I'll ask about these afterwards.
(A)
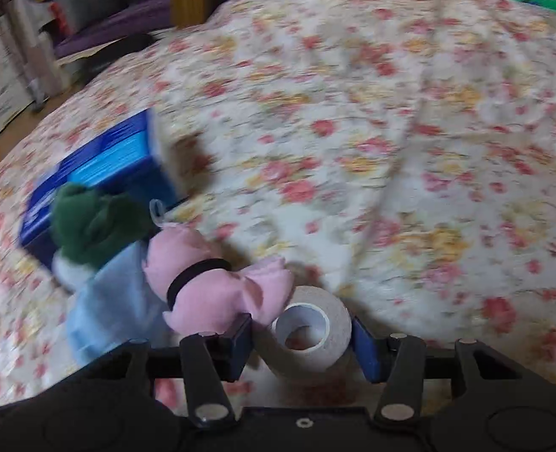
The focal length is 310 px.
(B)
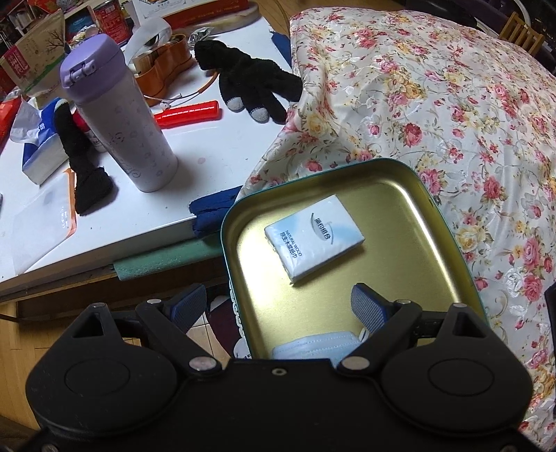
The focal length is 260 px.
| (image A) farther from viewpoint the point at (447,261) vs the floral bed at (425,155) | the floral bed at (425,155) |
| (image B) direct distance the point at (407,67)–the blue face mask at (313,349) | 0.323 m |
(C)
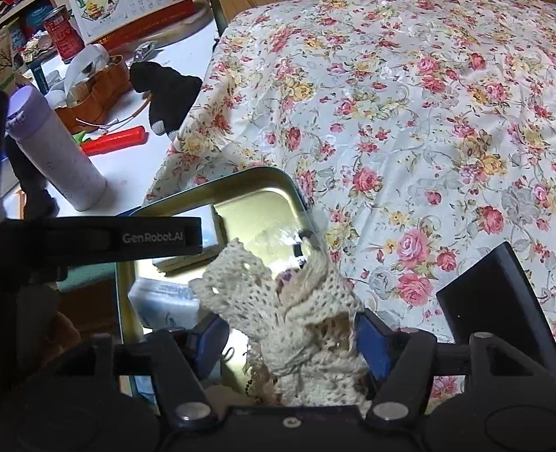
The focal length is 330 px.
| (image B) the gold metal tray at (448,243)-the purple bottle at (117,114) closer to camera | the purple bottle |
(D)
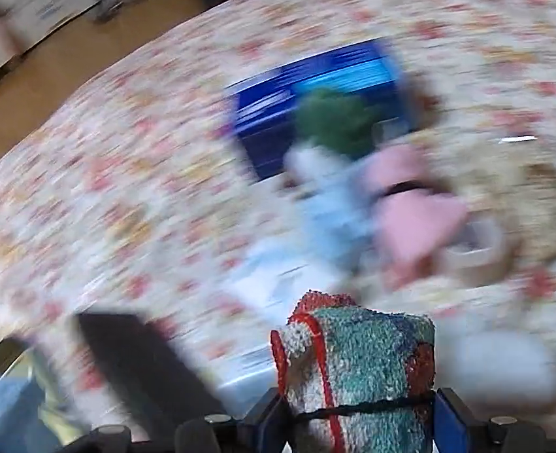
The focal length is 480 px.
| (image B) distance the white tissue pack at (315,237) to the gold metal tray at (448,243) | 0.130 m |
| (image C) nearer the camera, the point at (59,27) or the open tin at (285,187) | the open tin at (285,187) |
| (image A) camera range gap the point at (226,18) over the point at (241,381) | 0.276 m |
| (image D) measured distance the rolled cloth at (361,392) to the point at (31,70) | 2.548 m |
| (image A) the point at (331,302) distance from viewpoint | 0.127 m |
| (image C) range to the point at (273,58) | 0.403 m |
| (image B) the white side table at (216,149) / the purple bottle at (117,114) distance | 0.138 m |
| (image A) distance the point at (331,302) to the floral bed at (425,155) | 0.175 m |
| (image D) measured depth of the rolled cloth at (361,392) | 0.116 m |
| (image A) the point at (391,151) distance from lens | 0.244 m |
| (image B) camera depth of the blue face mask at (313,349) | 0.167 m |
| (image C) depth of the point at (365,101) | 0.321 m |
